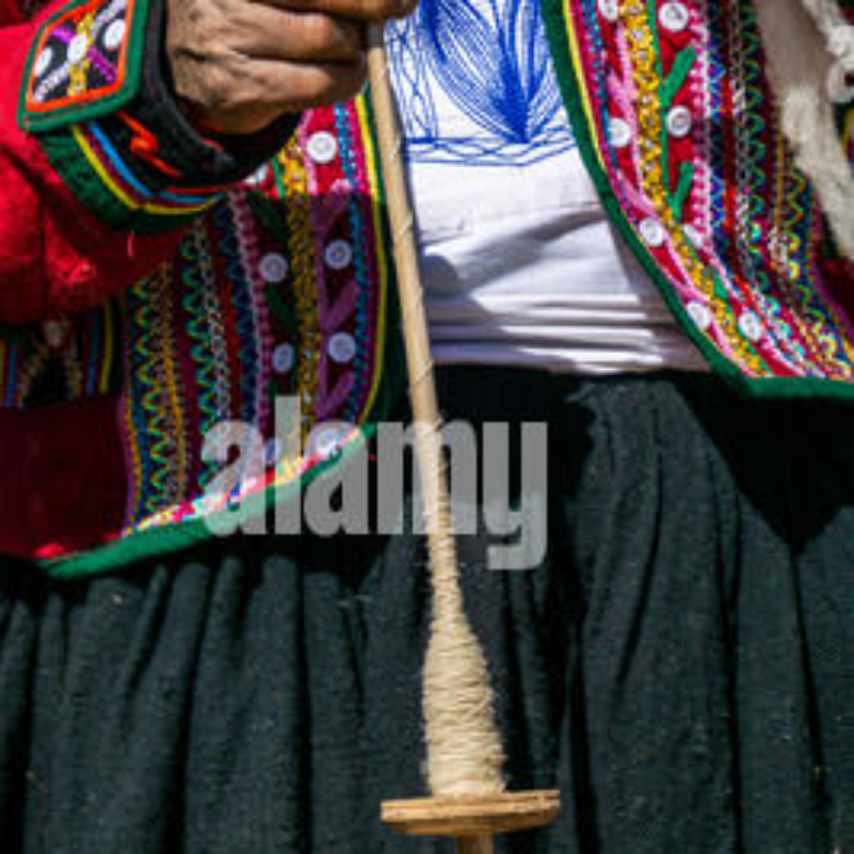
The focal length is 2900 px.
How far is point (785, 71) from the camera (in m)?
1.32
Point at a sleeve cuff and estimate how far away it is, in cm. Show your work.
Pixel: (129, 110)
Endpoints: (65, 7), (193, 215)
Size in the image = sqrt((193 - 65)**2 + (215 - 7)**2) = 244 px
Real size ~ 10.5 cm
Distance = focal length * real size / size in the image = 2900 * 10.5 / 244 = 124.8 cm
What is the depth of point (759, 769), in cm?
129.8
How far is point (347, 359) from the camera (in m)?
1.32
